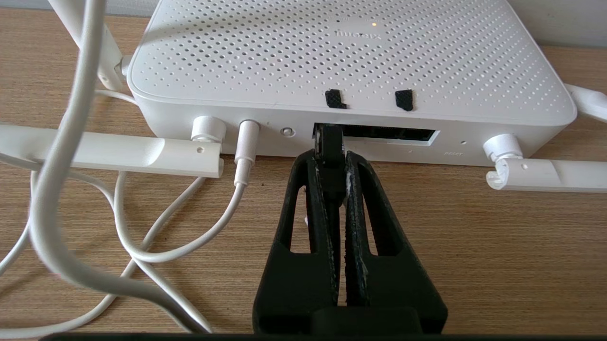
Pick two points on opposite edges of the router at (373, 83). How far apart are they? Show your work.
Physical size ≈ 20.0 cm
Opposite edges: (127, 83), (563, 83)
Apparent size = 563 − 127 = 436 px
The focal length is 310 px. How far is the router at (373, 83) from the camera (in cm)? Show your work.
Depth = focal length × physical size ÷ apparent size = 310 × 20.0 ÷ 436 = 14.2 cm
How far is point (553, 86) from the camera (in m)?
0.14
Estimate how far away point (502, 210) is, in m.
0.14
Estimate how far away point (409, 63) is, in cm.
14.4
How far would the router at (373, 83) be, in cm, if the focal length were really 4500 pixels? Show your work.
Depth = focal length × physical size ÷ apparent size = 4500 × 20.0 ÷ 436 = 206.4 cm
